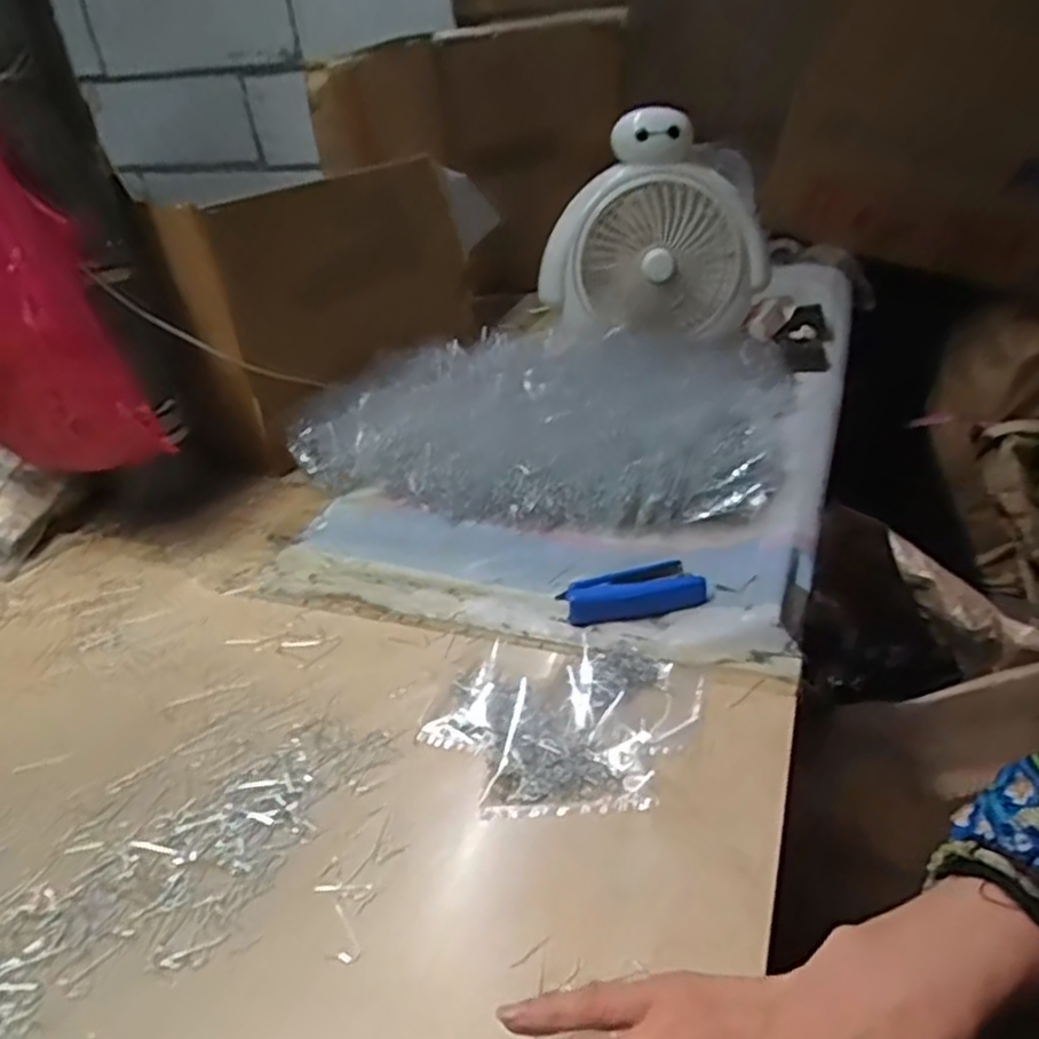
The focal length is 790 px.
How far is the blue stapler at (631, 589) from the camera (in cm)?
57.6
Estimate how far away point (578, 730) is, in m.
0.48
